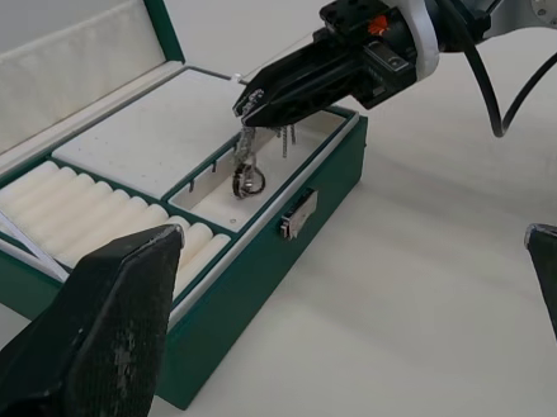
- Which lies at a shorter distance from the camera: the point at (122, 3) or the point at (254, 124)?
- The point at (254, 124)
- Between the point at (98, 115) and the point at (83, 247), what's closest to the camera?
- The point at (83, 247)
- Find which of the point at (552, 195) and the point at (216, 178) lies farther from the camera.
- The point at (552, 195)
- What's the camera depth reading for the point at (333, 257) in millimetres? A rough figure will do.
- Approximately 336mm
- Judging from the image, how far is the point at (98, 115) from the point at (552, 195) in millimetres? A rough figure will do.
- Approximately 346mm
